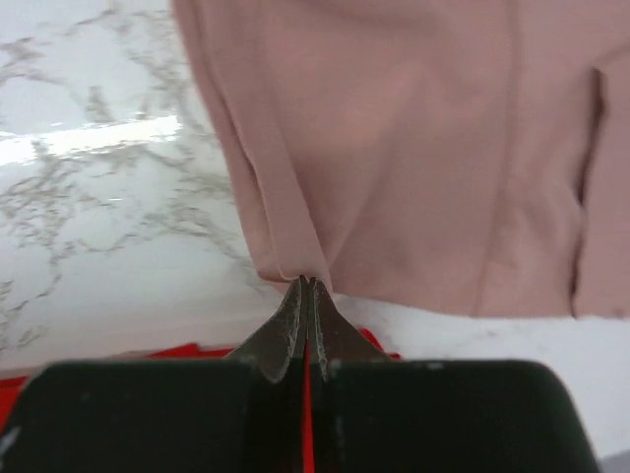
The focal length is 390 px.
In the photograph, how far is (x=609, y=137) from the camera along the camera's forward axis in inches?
8.13

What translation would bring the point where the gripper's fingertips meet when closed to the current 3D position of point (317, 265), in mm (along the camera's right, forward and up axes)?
(4, 48, 6)

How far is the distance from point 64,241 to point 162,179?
0.178 ft

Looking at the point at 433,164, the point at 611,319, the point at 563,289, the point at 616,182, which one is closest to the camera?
the point at 433,164

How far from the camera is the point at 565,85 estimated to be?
7.57 inches

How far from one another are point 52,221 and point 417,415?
187mm

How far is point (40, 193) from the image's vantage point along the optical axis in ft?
0.537

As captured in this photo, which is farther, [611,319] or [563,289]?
[611,319]

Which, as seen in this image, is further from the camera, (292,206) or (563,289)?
(563,289)

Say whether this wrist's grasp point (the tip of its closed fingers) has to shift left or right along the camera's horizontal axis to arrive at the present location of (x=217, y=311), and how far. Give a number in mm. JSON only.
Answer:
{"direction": "left", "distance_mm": 50}

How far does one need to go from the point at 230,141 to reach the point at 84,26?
6.7cm

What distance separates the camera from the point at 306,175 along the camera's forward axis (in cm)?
18.6

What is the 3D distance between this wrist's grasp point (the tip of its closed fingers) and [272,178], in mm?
59

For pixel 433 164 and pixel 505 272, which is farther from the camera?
pixel 505 272

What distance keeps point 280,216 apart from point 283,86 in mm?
59

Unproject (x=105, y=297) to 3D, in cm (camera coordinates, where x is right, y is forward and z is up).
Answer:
(-10.3, 19.0, -3.0)

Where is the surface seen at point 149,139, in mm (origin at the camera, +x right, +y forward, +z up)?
(-70, 164, 42)

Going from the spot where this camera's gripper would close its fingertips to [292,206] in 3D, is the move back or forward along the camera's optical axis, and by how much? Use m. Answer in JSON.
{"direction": "forward", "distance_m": 0.038}

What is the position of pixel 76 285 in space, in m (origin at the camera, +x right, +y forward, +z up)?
(-0.114, 0.184, -0.023)

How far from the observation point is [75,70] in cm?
14.8

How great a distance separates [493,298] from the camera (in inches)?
9.43

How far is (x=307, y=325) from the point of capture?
0.100 m

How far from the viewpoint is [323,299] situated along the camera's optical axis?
4.85 inches

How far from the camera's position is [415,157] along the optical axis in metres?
0.194

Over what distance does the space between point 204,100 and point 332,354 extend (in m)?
0.124

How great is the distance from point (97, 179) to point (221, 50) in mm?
77

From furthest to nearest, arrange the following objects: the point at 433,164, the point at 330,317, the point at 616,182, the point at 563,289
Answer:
1. the point at 563,289
2. the point at 616,182
3. the point at 433,164
4. the point at 330,317
